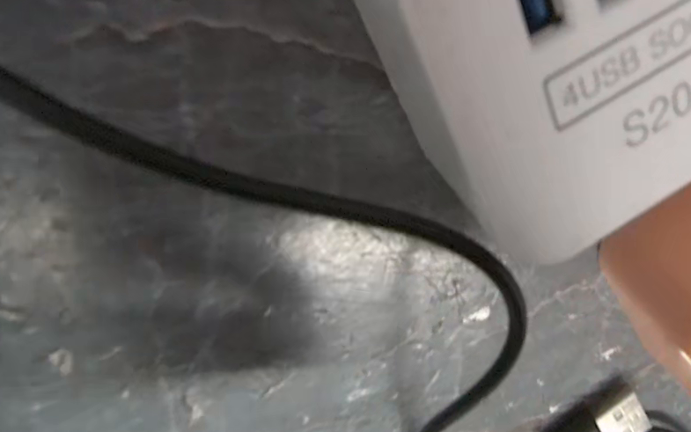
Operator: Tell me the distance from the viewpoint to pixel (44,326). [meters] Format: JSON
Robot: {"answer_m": 0.102}
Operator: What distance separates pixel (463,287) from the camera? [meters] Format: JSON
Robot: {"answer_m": 0.115}
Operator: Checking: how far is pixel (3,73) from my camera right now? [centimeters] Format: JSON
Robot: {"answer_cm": 8.5}
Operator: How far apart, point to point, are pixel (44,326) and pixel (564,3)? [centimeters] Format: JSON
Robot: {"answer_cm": 8.7}
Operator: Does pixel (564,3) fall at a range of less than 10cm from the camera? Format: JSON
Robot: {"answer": true}
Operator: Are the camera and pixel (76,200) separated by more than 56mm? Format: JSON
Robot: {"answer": true}
